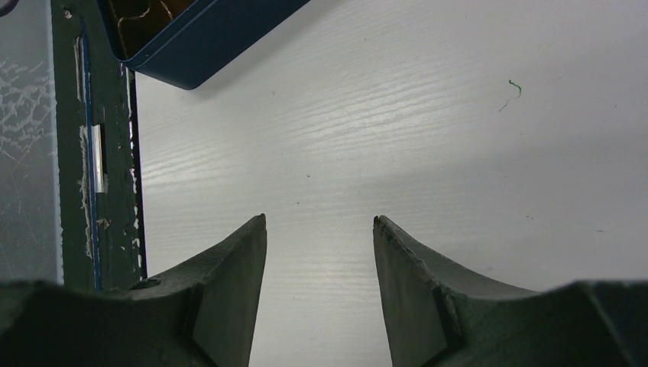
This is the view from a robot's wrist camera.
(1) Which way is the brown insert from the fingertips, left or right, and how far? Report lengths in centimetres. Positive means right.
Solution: -14
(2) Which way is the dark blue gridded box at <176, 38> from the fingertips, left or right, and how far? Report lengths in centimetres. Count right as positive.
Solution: -10
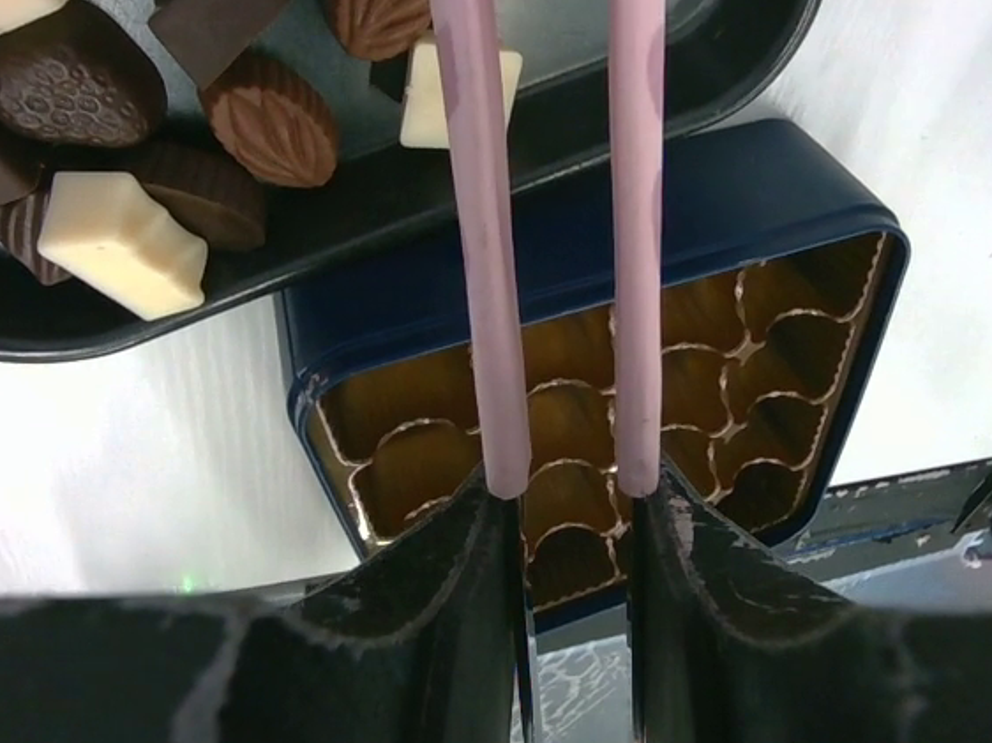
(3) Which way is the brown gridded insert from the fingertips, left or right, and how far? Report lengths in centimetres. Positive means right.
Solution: +6
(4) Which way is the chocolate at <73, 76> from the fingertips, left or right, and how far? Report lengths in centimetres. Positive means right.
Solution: -10
